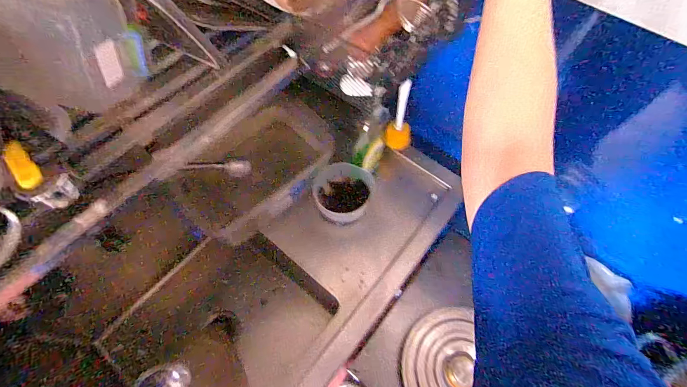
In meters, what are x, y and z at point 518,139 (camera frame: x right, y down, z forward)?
(0.160, -0.049, 0.297)

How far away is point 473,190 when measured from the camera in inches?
12.32

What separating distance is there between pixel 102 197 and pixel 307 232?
0.48 meters

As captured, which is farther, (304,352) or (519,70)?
(304,352)

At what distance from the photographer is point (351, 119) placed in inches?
32.60

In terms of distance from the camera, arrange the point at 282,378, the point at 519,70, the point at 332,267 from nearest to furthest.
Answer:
the point at 519,70, the point at 282,378, the point at 332,267

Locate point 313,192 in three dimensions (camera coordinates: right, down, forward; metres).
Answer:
(-0.078, -0.004, 0.847)

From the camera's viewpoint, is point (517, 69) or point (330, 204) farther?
point (330, 204)

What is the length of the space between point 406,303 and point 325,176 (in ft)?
1.67

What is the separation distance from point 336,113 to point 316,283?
42.7cm

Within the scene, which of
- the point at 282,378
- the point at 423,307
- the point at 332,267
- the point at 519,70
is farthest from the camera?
the point at 423,307

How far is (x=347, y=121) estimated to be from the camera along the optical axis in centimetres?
82.9

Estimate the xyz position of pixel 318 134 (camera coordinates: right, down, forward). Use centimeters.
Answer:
(-6.3, -15.1, 82.9)

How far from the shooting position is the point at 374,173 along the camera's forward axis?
875 mm

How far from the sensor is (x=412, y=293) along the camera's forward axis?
3.448 ft

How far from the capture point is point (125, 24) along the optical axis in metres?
0.39

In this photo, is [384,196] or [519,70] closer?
[519,70]

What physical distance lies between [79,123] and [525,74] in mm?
516

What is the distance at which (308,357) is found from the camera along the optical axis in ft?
2.44

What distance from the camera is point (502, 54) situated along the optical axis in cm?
32.0

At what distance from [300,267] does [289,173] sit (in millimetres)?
238

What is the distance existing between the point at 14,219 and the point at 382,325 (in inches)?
35.68

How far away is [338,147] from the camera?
2.771 ft
